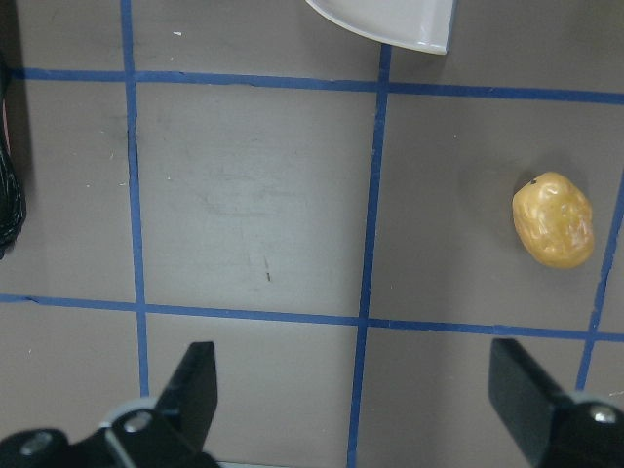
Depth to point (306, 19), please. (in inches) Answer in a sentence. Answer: The z-distance from the camera to point (306, 19) is 16.2 in.
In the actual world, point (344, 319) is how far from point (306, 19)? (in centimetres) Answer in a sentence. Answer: A straight line from point (344, 319) to point (306, 19) would be 29.8 cm long.
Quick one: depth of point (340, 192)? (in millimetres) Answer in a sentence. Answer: Point (340, 192) has a depth from the camera of 451 mm.
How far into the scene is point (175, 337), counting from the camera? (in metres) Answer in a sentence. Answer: From the viewpoint of this photo, point (175, 337) is 0.500 m away.
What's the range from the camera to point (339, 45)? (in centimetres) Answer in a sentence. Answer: Point (339, 45) sits 41.6 cm from the camera.
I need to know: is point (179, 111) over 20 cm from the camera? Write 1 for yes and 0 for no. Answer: 1
